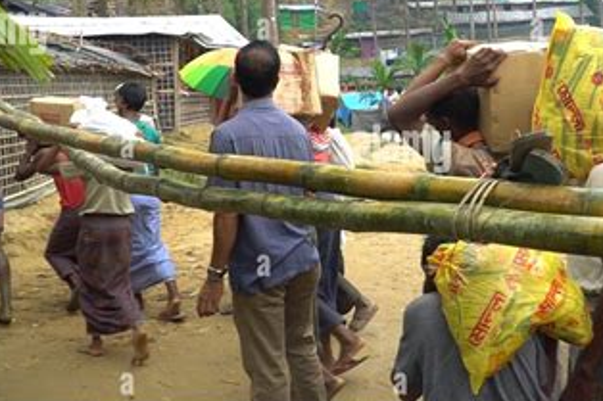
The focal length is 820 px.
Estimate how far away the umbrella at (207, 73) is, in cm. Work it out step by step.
Edges: (178, 73), (232, 73)
True span ≈ 29.5 cm
Apparent span = 232 − 178 = 54 px
Depth = focal length × true span ÷ apparent span = 820 × 29.5 ÷ 54 = 448.0 cm
